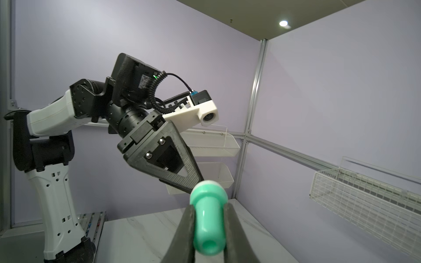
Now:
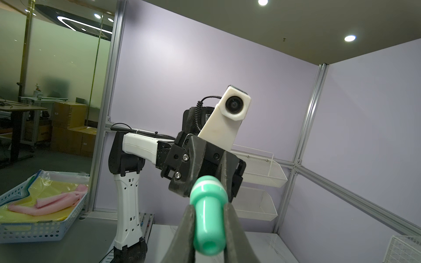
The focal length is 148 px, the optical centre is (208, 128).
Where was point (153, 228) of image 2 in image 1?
[105, 225]
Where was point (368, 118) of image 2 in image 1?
[298, 85]
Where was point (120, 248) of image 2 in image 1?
[53, 258]
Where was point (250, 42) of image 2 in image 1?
[196, 10]
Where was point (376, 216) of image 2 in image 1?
[305, 163]
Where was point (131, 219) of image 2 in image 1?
[65, 219]
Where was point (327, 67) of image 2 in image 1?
[266, 42]
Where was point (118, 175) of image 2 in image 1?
[33, 172]
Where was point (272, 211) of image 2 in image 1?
[229, 179]
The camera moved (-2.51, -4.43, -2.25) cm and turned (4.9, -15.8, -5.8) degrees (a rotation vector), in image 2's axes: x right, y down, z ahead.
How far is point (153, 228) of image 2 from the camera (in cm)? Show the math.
Match in image 1: (105, 225)
Lens distortion: small, but non-square pixels can throw off triangulation
Depth ≈ 69.9 cm
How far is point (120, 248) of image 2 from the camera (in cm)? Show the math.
Match in image 1: (53, 258)
Lens distortion: small, but non-square pixels can throw off triangulation
Depth ≈ 41.8 cm
